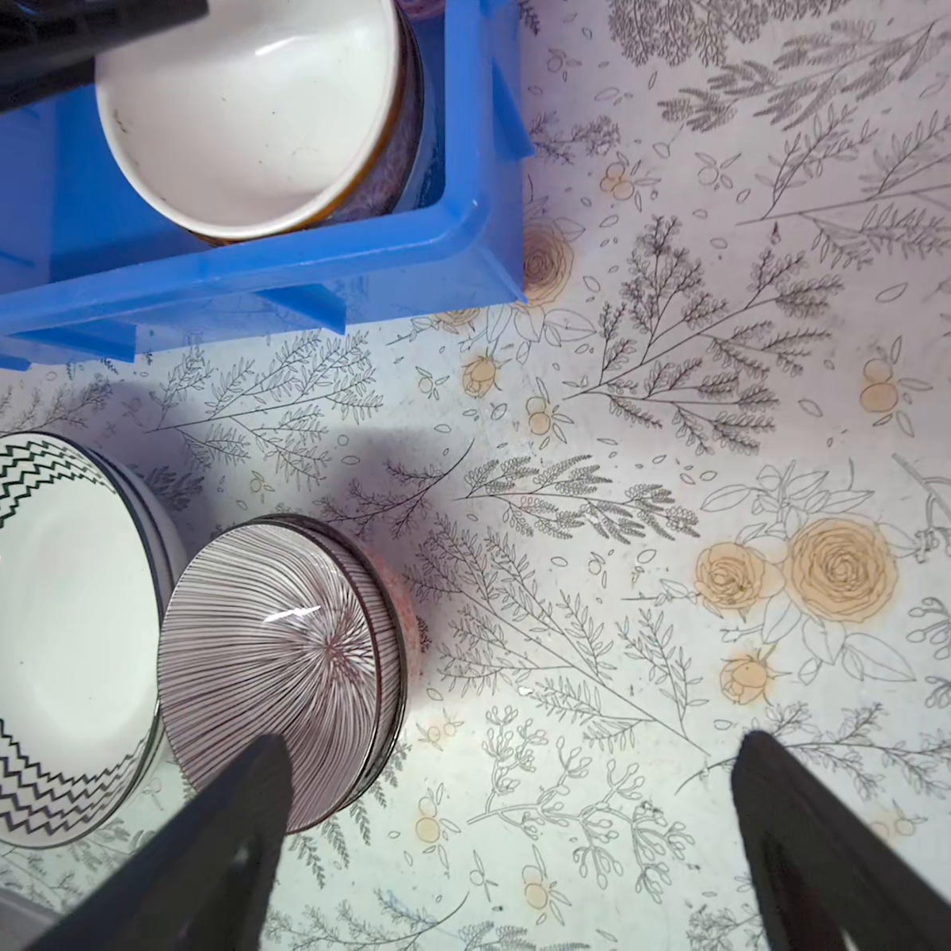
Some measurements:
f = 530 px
Which way should the purple striped bowl at (x=270, y=658) slide to get closer to the centre of the photo, right or left?
=> right
Counting pixel columns from the left edge, does the purple striped bowl at (x=270, y=658) come before the middle column?
=> yes
Does the right side of the frame lie nearer to the white bowl at (x=254, y=116) than the left side does?
=> no
Does moving the zigzag-rimmed plate at (x=32, y=635) to the image centre require decreasing its x-coordinate?
=> no
